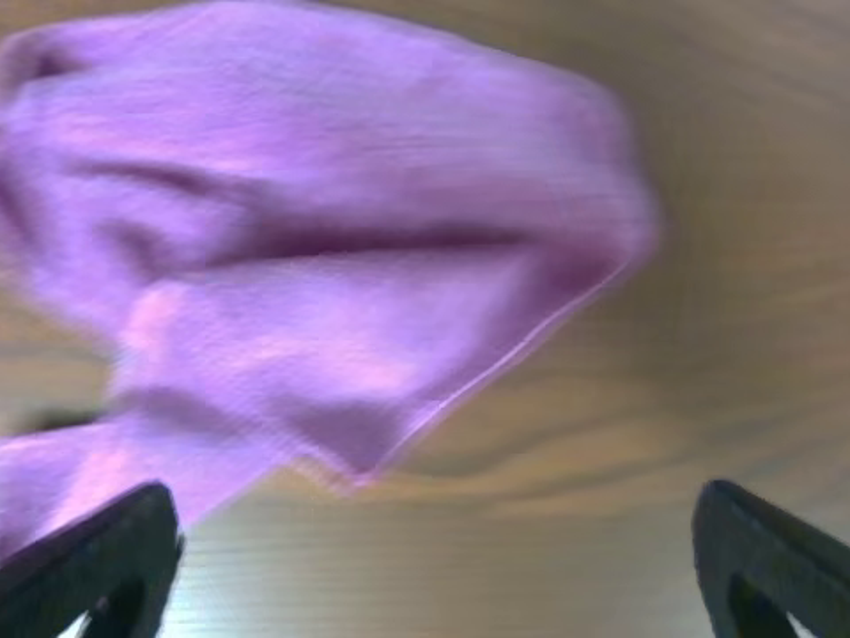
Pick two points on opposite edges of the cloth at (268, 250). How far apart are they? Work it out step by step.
Physical span ≈ 26.6 cm
Opposite edges: (16, 292), (645, 188)
Span in the image = √((645 − 16)² + (292 − 188)²) = 638 px
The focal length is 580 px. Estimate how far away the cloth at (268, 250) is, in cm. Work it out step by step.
Distance from the camera = focal length × physical span / span in the image = 580 × 26.6 / 638 = 24.2 cm
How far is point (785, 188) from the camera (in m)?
0.286
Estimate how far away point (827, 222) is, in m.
0.290
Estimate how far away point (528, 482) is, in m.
0.246
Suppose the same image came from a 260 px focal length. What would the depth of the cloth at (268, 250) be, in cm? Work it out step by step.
Distance from the camera = focal length × physical span / span in the image = 260 × 26.6 / 638 = 10.8 cm
